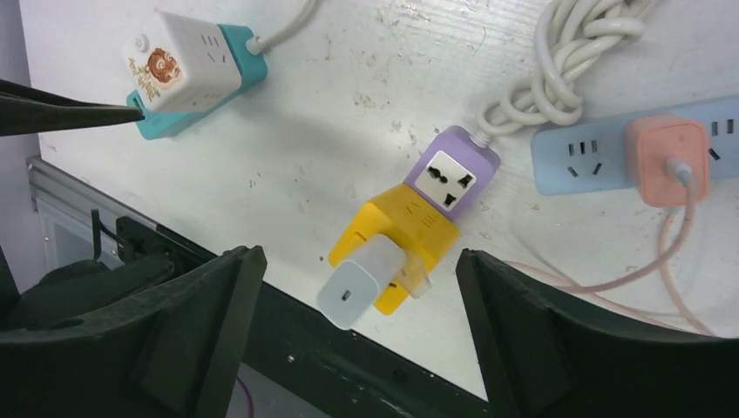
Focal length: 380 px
If a flashlight at the blue power strip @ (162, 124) were aimed straight at the plug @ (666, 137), which way across the photo would its beam point, left or right?
right
If the gripper were lined up over the blue power strip but meant to reach the plug, which way should it shift in the image, left or right?
right
Suppose a lens blur is added that grows stronger with distance from the camera. Which of the blue power strip or the plug would be less blurred?
the plug
For an observer way out past the blue power strip and the yellow adapter, facing the camera, which would be the background object, the yellow adapter or the blue power strip?
the yellow adapter
